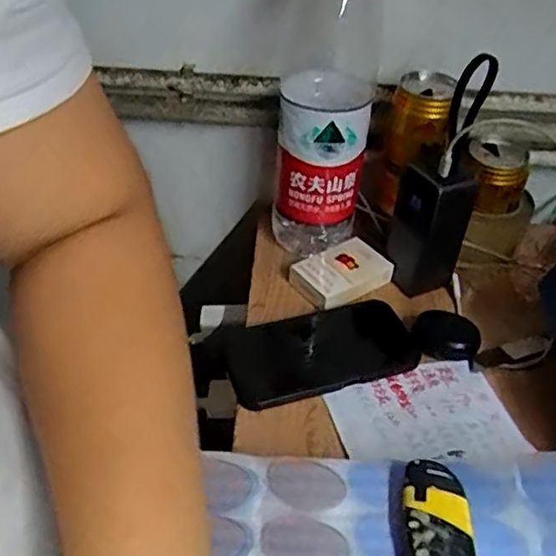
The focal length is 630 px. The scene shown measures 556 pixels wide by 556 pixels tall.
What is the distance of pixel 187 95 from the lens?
64.3cm

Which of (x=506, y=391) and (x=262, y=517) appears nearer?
(x=262, y=517)

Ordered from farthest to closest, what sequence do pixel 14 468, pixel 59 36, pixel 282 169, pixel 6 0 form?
pixel 282 169
pixel 14 468
pixel 59 36
pixel 6 0

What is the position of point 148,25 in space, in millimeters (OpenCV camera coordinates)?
(-138, -270, 662)

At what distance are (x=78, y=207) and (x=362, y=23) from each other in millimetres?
355

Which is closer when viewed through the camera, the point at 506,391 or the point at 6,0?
the point at 6,0

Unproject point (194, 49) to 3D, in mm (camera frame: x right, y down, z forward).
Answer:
(-87, -240, 650)

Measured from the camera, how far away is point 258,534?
381 mm

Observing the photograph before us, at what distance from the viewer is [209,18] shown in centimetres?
63.1

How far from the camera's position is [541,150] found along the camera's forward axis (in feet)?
2.280

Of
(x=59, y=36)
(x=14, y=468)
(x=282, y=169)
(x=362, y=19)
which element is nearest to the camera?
(x=59, y=36)

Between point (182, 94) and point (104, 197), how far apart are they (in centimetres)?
35.8

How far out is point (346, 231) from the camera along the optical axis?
0.678 meters

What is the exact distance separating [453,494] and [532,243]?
1.453 ft

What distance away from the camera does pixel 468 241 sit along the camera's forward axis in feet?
2.187

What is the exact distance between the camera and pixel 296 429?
507mm

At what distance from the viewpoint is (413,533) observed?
0.373 m

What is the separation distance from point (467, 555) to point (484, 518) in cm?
3.7

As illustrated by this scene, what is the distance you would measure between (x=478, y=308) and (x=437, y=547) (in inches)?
13.42

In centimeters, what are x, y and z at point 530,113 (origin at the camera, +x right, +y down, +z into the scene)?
(26.2, -17.1, 65.8)

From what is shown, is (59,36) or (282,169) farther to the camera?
(282,169)

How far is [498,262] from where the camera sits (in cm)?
66.0

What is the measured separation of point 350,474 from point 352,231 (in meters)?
0.325
